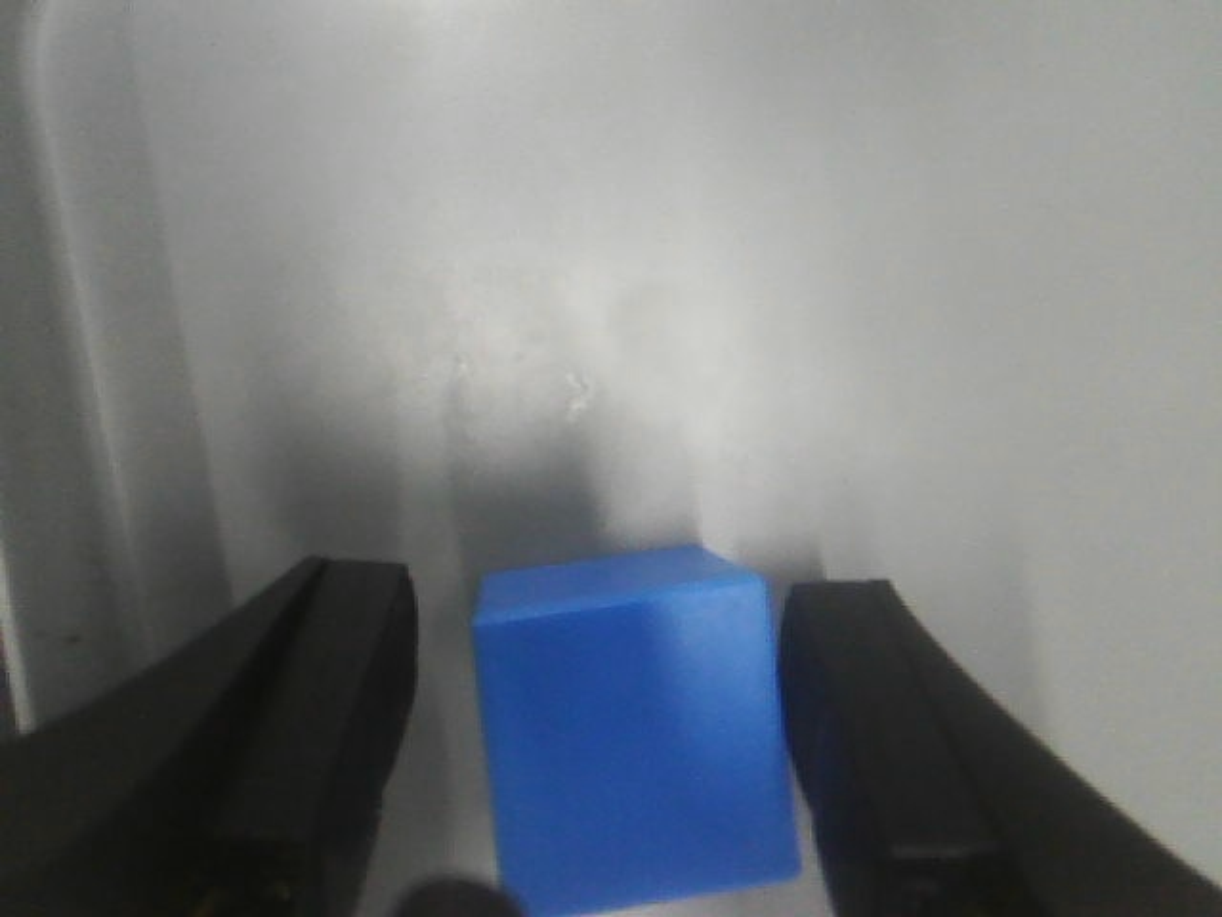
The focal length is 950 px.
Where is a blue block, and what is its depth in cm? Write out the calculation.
Location: (634, 736)
Edge pixels: (488, 747), (780, 713)
Span in the image = sqrt((780 - 488)^2 + (747 - 713)^2) = 294 px
True span: about 3.4 cm
Distance = focal length * true span / span in the image = 950 * 3.4 / 294 = 11.0 cm
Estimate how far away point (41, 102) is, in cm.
13.3
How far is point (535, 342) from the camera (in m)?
0.140
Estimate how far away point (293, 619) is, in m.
0.101
